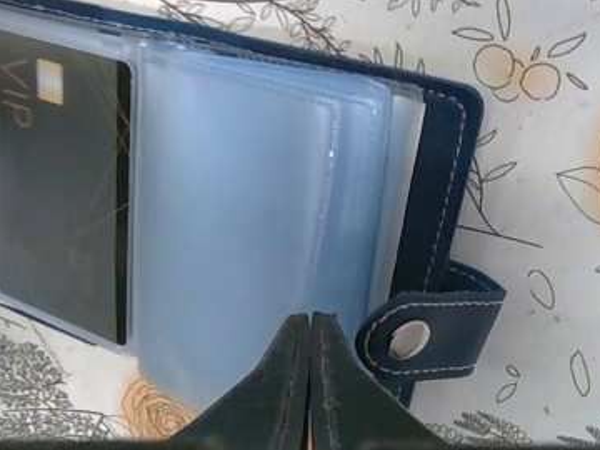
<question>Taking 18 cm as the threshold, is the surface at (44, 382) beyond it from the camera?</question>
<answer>yes</answer>
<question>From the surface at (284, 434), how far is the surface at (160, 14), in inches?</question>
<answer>around 4.9 in</answer>
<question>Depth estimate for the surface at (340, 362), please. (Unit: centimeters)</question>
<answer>around 10.9 cm</answer>
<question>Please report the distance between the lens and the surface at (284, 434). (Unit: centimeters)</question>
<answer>around 8.0 cm</answer>
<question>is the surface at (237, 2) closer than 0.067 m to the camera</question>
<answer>no</answer>
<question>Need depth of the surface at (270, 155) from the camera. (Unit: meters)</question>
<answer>around 0.156 m</answer>
